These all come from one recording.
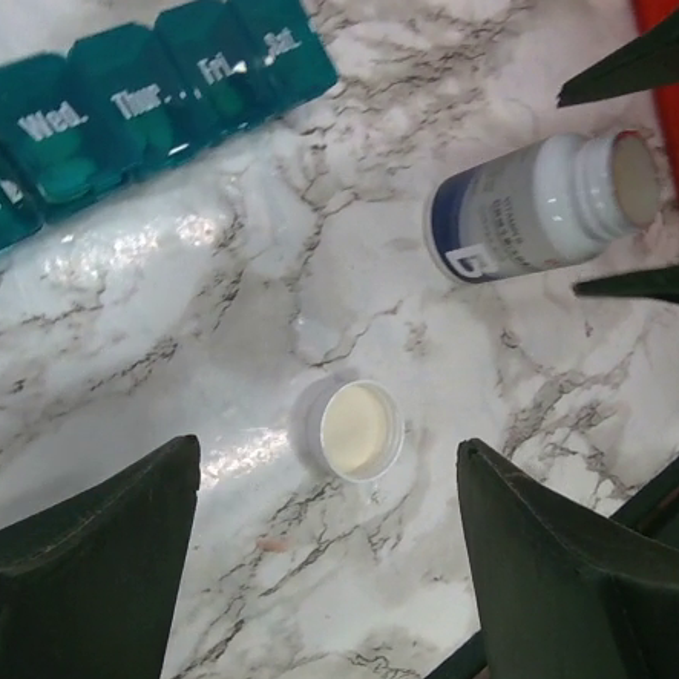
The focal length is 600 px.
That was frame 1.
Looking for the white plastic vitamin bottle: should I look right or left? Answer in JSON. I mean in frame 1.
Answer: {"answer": "right"}
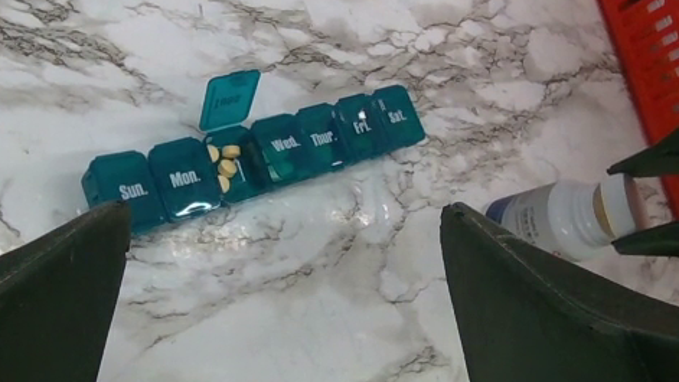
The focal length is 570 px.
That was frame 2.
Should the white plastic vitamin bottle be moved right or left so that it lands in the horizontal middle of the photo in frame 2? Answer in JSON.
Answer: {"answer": "left"}
